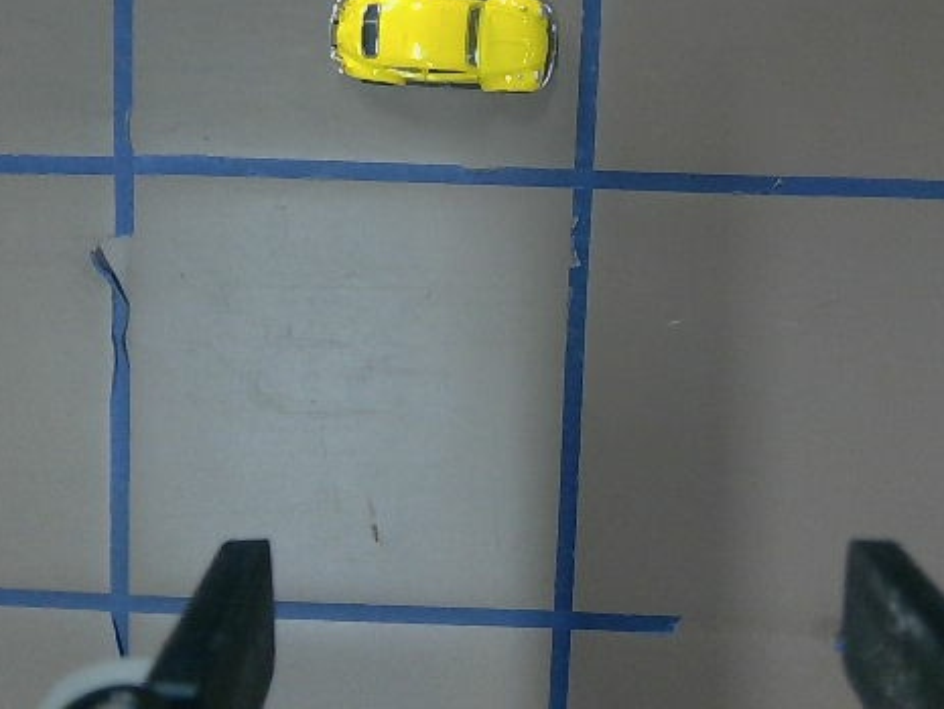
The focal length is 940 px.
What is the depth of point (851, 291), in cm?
49.5
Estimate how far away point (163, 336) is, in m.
0.499
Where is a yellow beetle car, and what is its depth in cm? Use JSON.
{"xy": [398, 37], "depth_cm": 44.7}
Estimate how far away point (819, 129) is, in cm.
48.8
